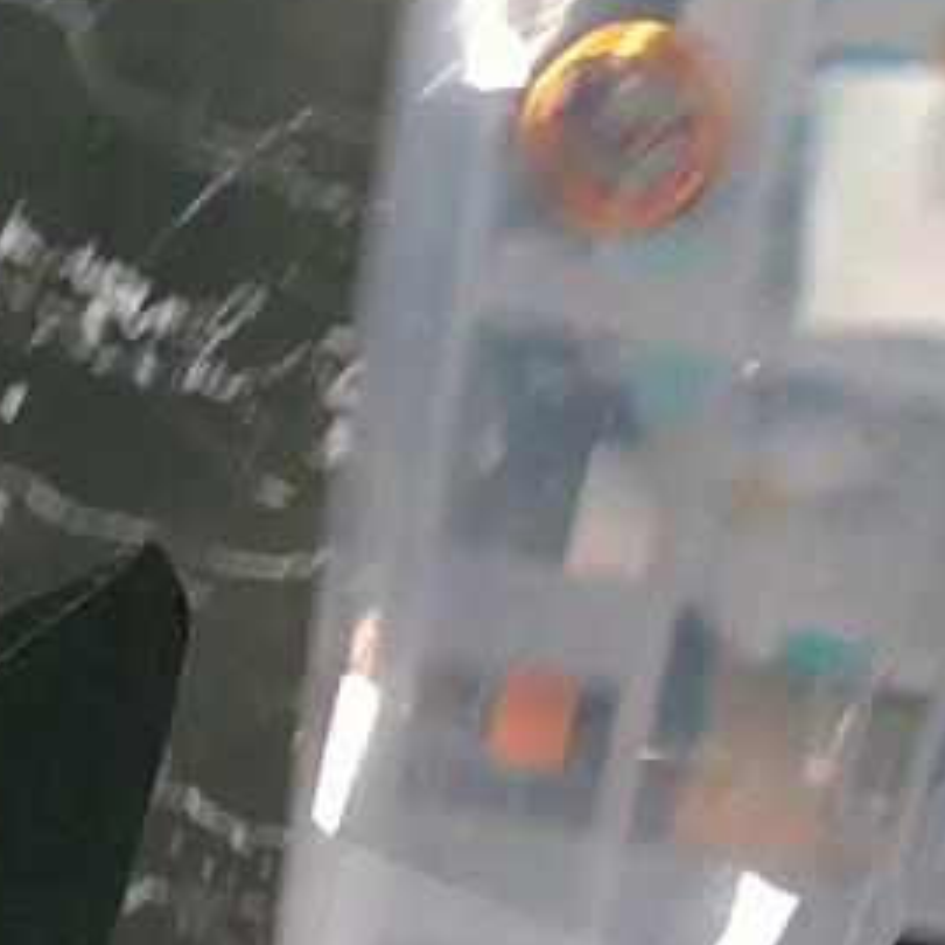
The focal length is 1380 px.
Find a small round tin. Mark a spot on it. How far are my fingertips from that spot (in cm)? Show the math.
Where the fingertips would meet: at (576, 579), depth ≈ 14.9 cm
Small round tin: at (624, 117), depth ≈ 16.5 cm
Ahead = object depth − fingertip depth = 16.5 − 14.9 = 1.6 cm
Right of the fingertips ≈ 0.6 cm
Down from the fingertips ≈ -5.3 cm
Distance = √(ahead² + right² + down²) = √(1.6² + 0.6² + (-5.3)²) = 5.6 cm
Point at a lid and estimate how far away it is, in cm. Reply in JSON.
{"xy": [943, 176], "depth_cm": 16.2}
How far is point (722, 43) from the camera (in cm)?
16.0
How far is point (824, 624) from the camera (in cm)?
17.5
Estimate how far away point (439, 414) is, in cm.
17.1
